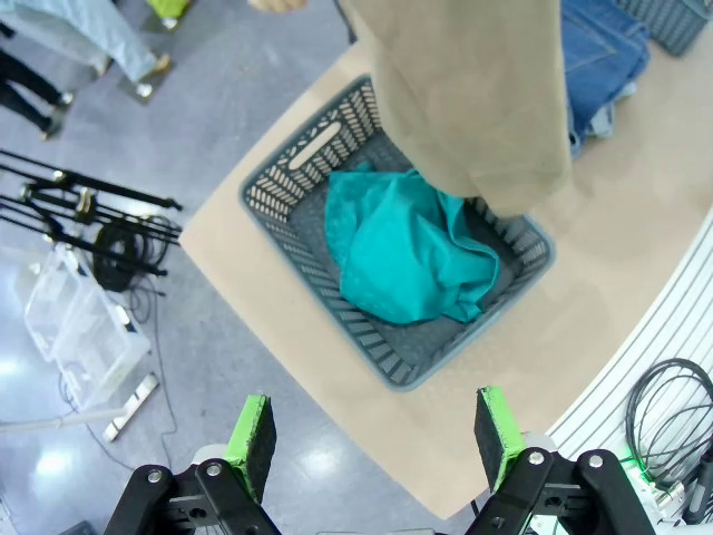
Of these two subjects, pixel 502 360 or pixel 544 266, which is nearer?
pixel 544 266

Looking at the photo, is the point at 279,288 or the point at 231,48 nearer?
the point at 279,288

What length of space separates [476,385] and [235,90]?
1688 millimetres

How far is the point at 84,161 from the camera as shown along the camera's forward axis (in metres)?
1.908

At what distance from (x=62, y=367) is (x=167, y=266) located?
81.4cm

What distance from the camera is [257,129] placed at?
63.93 inches

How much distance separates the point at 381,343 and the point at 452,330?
9.6cm

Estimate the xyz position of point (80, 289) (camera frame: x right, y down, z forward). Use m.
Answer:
(-1.357, 0.101, 1.670)

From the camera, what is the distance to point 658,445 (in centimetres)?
52.1

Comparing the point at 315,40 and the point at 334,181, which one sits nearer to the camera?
the point at 334,181

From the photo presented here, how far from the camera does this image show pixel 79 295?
65.77 inches

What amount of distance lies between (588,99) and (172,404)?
5.936 ft

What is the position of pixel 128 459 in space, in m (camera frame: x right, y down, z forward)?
(-1.126, 0.946, 1.622)

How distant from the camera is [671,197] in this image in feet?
1.473

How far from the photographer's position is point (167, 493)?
8.2cm

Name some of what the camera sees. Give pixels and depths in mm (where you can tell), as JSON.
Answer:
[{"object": "basket", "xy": [277, 183], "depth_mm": 503}, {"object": "tan shirt", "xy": [478, 100]}]

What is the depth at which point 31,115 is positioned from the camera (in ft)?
5.884

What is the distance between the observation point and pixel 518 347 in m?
0.486
